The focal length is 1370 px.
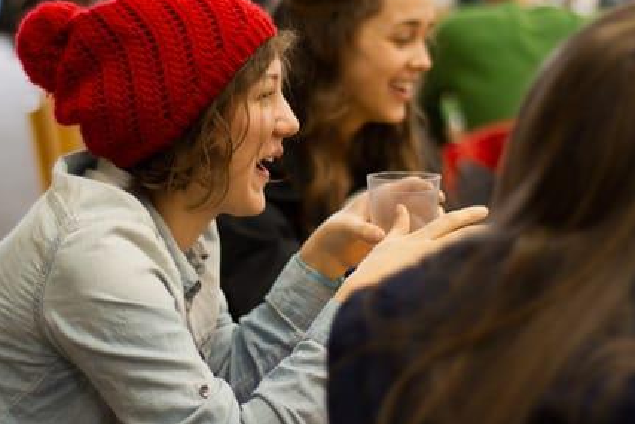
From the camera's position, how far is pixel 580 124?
1.05 meters

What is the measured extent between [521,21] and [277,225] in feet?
5.60

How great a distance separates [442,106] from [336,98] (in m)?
1.40

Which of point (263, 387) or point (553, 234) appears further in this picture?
point (263, 387)

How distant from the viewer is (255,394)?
1.56 m

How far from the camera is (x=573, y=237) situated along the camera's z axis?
1.04 meters

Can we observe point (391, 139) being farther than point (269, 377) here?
Yes

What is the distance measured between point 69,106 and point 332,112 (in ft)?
2.90

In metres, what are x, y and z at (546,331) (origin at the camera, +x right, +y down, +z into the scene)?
(0.17, 0.09, 1.01)

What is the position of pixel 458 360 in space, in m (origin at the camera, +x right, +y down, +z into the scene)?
(0.11, 0.11, 1.03)

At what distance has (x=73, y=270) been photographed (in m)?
1.52

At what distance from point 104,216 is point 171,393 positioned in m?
0.23

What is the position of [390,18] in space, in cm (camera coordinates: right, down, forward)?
(13, -35, 250)

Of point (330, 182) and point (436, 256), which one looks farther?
point (330, 182)

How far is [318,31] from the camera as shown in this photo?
248cm

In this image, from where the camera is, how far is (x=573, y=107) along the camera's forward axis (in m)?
1.06

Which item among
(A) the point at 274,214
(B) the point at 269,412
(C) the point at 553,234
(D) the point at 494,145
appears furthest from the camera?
(D) the point at 494,145

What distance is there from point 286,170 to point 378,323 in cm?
131

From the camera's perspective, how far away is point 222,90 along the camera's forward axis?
166 cm

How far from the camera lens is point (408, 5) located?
8.23ft

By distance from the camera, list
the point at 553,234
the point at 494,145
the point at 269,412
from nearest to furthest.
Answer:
the point at 553,234 → the point at 269,412 → the point at 494,145

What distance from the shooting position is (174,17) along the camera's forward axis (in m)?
1.63

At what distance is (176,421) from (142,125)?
36cm
